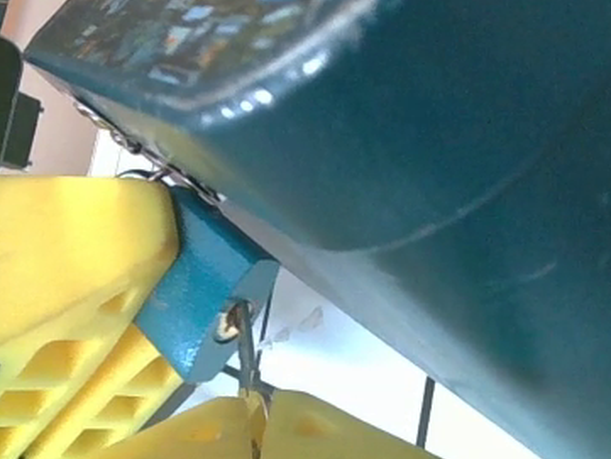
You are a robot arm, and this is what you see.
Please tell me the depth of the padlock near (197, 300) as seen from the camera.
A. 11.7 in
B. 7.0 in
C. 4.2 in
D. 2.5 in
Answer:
C.
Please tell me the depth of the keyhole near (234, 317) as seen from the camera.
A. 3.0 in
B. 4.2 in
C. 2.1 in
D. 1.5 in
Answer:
B.
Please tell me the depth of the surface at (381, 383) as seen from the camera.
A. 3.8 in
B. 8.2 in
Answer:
B.
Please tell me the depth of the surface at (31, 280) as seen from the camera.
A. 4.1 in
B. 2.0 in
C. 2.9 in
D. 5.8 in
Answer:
A.
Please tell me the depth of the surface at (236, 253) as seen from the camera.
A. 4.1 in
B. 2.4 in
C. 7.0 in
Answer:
A.
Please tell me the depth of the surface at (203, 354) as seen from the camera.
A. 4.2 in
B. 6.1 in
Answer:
A.
